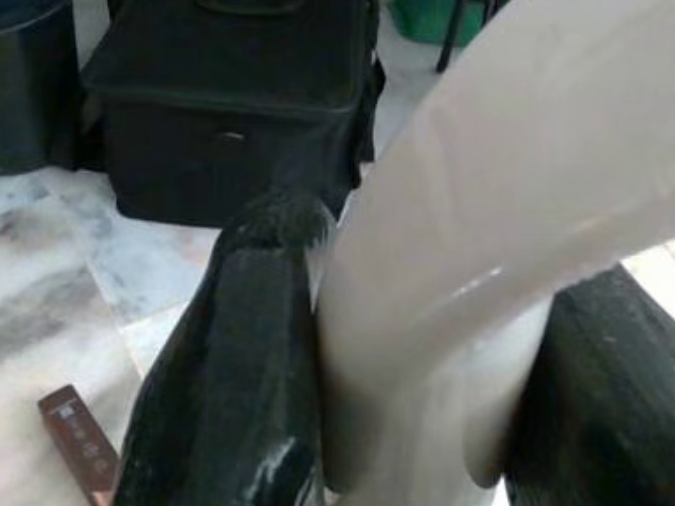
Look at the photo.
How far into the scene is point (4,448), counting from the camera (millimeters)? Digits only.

798

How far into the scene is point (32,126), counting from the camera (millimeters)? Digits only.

997

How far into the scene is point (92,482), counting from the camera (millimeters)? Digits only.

742

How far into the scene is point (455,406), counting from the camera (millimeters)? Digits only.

64

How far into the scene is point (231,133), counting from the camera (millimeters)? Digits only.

884

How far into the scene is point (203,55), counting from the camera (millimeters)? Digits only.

915

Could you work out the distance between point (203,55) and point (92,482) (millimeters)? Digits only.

532

